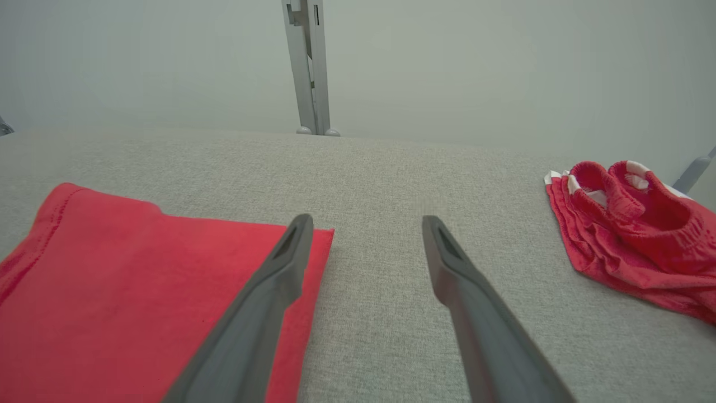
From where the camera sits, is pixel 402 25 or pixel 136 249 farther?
pixel 402 25

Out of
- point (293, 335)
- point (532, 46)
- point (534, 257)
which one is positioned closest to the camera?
point (293, 335)

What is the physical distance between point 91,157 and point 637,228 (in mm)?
594

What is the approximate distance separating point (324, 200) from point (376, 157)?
11.0 centimetres

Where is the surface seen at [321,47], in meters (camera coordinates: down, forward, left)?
(-0.330, 0.586, 0.079)

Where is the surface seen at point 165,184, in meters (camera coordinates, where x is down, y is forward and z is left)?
(-0.018, 0.294, 0.208)

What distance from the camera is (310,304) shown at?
18.3 cm

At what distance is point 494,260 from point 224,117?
71.8 centimetres

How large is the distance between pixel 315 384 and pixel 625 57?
2.572 feet

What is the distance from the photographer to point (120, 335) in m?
0.15

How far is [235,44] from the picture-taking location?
595 mm

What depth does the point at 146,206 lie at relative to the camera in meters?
0.20

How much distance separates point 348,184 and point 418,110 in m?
0.43

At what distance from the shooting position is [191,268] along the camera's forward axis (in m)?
0.17

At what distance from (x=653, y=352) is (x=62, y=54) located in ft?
3.74

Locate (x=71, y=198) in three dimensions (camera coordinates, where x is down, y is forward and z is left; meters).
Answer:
(-0.002, 0.189, 0.205)

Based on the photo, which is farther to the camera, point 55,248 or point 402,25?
point 402,25

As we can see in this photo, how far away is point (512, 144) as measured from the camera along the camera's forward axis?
67.5cm

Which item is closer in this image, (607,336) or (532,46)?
(607,336)

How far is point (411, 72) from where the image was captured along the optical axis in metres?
0.60

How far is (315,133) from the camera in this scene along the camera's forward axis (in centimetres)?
72.2

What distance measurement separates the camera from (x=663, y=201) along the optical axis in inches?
8.52

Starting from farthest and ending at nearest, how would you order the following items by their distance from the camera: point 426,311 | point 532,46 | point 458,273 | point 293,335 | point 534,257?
point 532,46
point 534,257
point 426,311
point 293,335
point 458,273
